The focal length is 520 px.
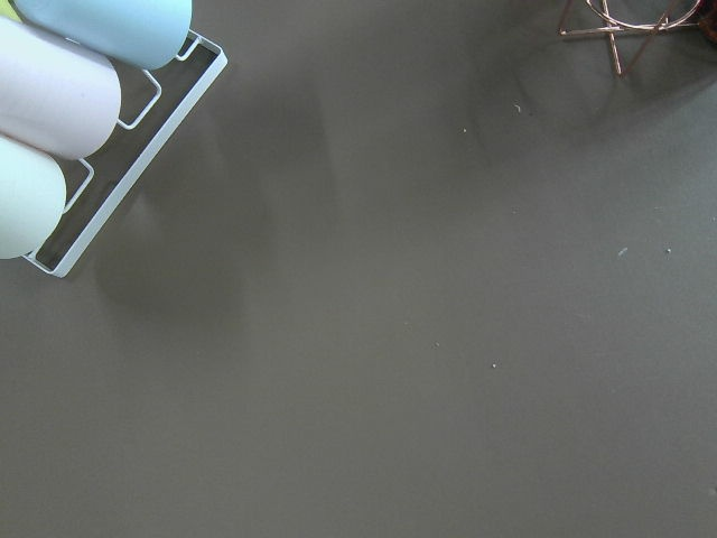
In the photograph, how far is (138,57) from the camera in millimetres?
346

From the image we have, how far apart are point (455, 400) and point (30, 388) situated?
31.6 cm

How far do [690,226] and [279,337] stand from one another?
31.4 centimetres

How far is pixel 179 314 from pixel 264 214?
0.100 meters

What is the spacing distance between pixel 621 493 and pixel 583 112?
28.0 cm

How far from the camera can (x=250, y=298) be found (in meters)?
0.395

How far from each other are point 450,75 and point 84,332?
0.353m

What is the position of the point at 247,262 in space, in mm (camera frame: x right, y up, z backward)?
(-86, 7, -402)

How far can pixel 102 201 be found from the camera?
0.422m

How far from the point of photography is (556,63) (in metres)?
0.421

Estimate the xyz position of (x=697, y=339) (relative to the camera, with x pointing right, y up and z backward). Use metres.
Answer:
(0.237, -0.047, -0.364)

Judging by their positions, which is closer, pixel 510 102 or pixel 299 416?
pixel 299 416

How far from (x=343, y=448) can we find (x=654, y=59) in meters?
0.387

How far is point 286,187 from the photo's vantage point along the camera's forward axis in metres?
0.414

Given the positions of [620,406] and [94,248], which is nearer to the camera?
[620,406]

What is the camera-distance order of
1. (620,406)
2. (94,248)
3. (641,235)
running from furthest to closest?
(94,248) > (641,235) > (620,406)

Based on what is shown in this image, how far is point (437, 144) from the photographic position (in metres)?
0.412

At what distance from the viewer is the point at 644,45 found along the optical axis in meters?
0.414

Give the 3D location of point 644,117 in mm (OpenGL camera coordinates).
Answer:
(222, 121, -404)

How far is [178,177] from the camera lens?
1.387 ft

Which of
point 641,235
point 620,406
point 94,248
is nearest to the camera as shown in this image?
point 620,406

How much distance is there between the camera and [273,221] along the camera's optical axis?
408mm

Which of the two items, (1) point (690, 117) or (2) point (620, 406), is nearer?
(2) point (620, 406)
